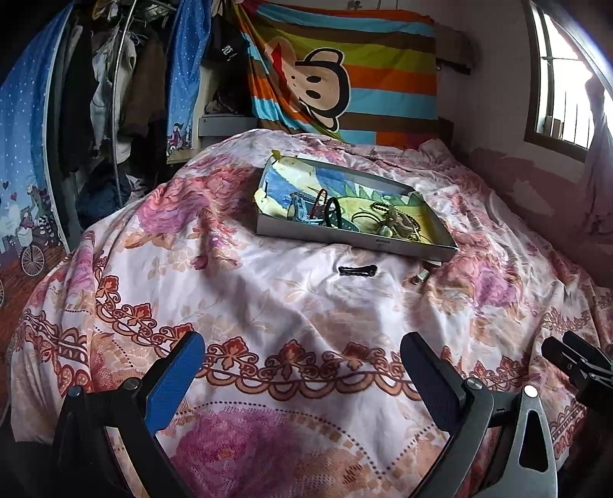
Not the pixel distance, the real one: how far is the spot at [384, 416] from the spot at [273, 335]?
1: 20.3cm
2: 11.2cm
2
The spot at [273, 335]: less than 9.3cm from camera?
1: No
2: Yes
1
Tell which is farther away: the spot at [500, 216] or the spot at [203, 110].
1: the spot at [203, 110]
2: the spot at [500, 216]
1
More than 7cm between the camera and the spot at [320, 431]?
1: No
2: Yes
2
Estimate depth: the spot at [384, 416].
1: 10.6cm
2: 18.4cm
1
